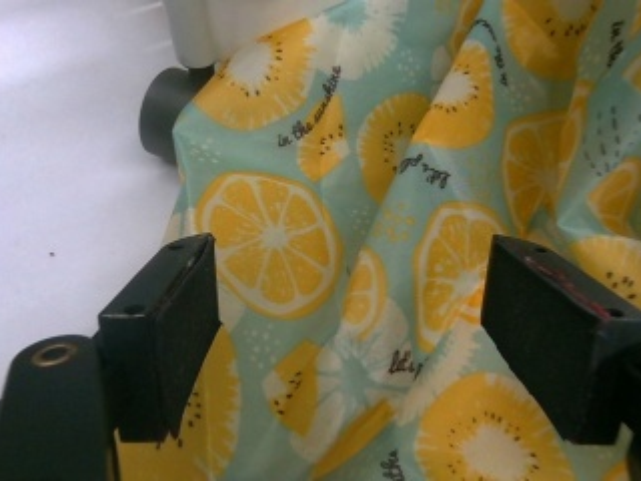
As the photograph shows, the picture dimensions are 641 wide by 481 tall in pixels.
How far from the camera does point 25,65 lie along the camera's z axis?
20.1 cm

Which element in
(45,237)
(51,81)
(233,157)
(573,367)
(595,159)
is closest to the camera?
(573,367)

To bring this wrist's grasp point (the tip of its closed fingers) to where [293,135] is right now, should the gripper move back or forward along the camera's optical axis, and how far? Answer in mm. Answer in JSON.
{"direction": "forward", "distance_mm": 32}

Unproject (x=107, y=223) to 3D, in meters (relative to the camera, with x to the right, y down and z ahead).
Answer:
(-0.081, -0.006, 0.163)

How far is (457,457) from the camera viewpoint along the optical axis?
126 millimetres

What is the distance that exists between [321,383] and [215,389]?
0.083 feet

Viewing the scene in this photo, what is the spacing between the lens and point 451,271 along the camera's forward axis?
0.127m

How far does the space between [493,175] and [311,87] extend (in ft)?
0.214

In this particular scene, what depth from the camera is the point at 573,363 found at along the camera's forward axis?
0.231 feet

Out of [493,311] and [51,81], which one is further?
[51,81]

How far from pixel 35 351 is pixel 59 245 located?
0.108 m

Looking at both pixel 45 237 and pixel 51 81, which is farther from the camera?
pixel 51 81

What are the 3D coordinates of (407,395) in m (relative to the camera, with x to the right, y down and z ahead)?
(0.023, 0.041, 0.115)

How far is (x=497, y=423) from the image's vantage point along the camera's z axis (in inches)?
5.20

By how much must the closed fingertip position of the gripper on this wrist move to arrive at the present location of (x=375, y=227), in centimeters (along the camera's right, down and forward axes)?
(0.8, -1.1, 0.9)

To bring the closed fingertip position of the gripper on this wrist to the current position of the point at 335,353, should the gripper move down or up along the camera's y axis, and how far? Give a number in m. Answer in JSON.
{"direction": "down", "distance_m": 0.021}

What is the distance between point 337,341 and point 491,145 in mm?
79

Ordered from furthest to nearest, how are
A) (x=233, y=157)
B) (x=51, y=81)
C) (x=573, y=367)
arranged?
1. (x=51, y=81)
2. (x=233, y=157)
3. (x=573, y=367)

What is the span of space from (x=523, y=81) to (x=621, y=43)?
31mm

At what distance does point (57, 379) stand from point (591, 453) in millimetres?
143

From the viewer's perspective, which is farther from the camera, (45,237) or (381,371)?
(45,237)

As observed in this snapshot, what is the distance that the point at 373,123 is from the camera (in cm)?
15.9

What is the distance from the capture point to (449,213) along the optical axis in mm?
127

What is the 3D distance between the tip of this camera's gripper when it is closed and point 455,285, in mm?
36

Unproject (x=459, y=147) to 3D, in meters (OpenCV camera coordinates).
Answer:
(0.042, -0.028, 0.132)

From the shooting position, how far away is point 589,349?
6.7cm

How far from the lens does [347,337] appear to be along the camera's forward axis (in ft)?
0.359
